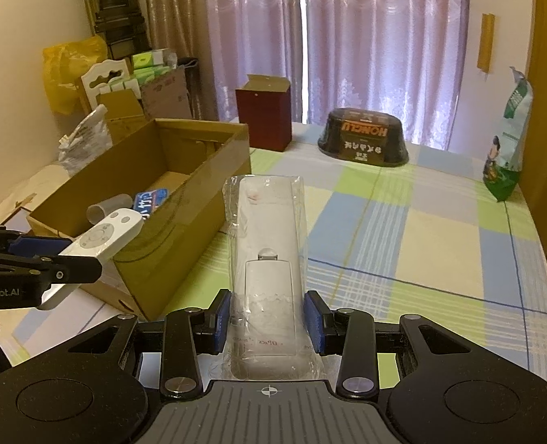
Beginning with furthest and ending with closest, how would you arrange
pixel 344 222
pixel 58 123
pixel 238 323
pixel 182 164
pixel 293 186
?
pixel 58 123 > pixel 182 164 > pixel 344 222 > pixel 293 186 > pixel 238 323

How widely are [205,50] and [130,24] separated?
61.4cm

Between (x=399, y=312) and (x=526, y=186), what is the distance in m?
0.650

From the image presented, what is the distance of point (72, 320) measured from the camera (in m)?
0.351

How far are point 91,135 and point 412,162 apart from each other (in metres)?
1.169

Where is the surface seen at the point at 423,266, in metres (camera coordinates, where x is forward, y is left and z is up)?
(0.411, -0.225, -0.067)

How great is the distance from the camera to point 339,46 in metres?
1.342

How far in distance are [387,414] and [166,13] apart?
2.173 meters

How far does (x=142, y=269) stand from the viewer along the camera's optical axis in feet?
1.056

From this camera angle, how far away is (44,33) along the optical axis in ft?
3.360

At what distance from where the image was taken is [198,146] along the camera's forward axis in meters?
0.561

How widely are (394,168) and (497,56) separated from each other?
1.982 ft

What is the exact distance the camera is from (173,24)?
159.7 centimetres

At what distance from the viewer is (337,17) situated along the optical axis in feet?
4.078

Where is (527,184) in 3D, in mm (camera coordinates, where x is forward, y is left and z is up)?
(623, -712, 105)

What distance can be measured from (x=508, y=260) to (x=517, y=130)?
24.9 centimetres

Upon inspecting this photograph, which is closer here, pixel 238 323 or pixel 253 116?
pixel 238 323

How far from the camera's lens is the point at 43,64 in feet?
3.609

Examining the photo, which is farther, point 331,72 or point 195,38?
point 195,38

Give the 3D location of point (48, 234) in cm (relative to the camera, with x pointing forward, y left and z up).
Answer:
(31.4, 29.2, -1.5)

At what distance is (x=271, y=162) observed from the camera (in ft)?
2.143

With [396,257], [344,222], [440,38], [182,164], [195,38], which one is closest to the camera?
[396,257]

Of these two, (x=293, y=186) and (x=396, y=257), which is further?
(x=396, y=257)
